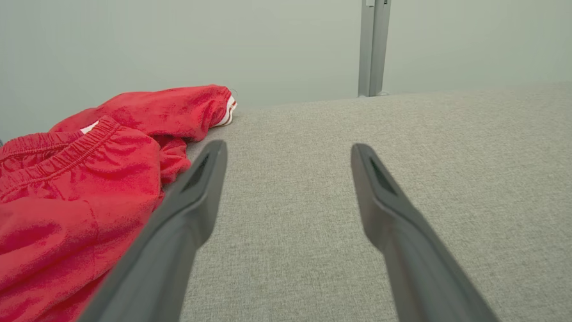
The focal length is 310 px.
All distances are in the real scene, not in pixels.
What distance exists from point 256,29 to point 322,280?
0.537m

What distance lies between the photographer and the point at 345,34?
67.5 centimetres

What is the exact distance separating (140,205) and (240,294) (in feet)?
0.321

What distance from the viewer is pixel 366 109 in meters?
0.425

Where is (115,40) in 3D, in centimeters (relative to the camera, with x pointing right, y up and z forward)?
(-33.1, 23.4, 57.4)

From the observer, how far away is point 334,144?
0.351 metres

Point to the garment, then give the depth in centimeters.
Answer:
[49, 223], 18.9 centimeters

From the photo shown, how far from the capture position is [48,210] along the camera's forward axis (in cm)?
19.4

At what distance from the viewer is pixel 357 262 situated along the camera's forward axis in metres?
0.229

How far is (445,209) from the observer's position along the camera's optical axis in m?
0.261

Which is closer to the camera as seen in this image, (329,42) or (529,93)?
(529,93)

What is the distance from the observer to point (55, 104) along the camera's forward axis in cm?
64.0

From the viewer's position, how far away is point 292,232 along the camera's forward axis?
0.253m

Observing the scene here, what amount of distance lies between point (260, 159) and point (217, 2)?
0.395 metres

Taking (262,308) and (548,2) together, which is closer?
(262,308)

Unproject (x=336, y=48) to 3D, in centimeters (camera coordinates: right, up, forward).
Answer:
(11.4, 25.3, 68.9)

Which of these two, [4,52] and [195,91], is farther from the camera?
[4,52]

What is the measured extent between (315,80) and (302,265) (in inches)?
22.08
